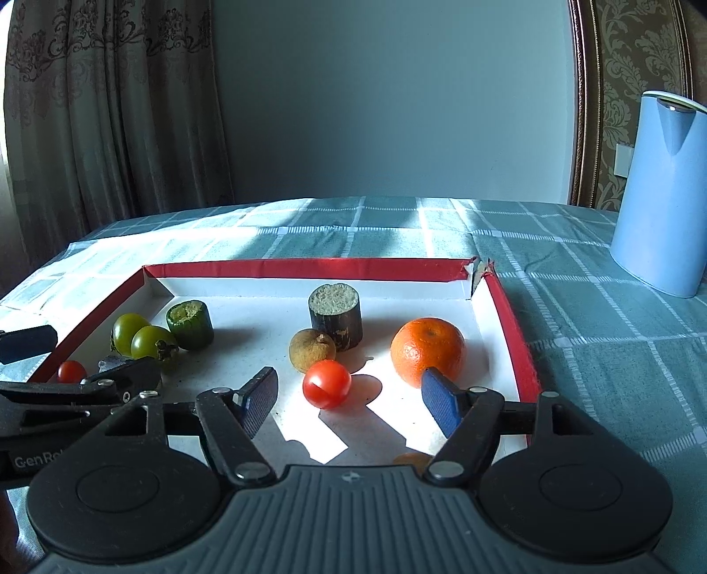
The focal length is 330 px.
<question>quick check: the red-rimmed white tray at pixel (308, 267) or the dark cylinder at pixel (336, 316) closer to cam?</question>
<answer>dark cylinder</answer>
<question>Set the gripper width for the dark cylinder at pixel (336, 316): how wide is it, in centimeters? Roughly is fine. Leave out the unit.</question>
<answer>3</answer>
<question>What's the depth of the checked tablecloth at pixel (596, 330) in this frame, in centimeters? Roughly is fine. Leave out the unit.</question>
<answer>21</answer>
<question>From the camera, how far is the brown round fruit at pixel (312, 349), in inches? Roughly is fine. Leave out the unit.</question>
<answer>8</answer>
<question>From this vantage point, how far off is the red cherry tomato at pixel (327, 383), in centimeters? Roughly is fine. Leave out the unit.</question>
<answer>17</answer>
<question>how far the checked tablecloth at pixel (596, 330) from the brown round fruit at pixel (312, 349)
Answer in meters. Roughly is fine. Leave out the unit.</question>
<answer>0.22</answer>
